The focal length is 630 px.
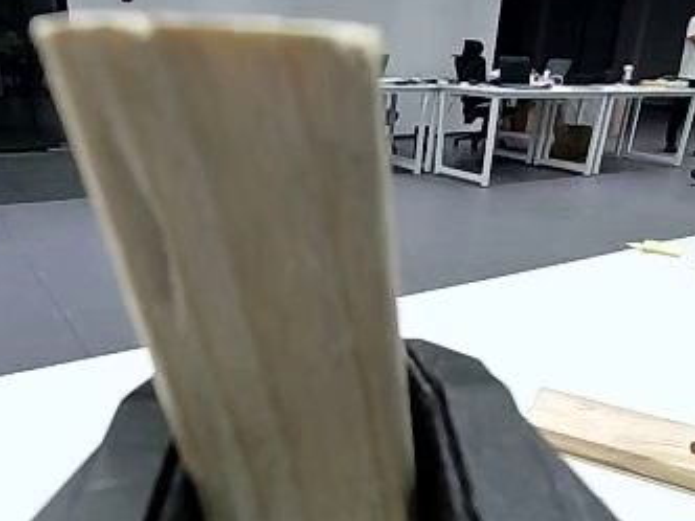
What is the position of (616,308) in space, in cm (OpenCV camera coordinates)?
(26.1, 4.7, 60.6)

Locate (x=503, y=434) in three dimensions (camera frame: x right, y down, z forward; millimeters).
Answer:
(16, 18, 63)

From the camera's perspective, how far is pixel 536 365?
0.48 m

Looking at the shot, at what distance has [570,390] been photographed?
448 mm

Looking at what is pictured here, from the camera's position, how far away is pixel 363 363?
2.43 inches

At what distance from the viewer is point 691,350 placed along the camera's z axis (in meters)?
0.52

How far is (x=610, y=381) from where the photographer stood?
1.513ft

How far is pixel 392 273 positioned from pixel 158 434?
0.100 feet

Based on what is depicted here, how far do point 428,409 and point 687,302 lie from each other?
655 mm

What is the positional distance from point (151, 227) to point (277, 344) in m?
0.01

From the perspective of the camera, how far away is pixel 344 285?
60 mm

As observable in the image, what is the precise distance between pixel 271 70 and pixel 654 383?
1.573 ft

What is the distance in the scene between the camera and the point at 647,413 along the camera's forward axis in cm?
39.6

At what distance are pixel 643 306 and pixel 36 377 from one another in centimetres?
53.9

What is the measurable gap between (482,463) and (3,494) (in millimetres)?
338

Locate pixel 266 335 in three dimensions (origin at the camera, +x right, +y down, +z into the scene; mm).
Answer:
(-8, 7, 60)

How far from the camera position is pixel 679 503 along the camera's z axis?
328 mm

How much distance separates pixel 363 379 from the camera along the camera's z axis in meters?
0.06
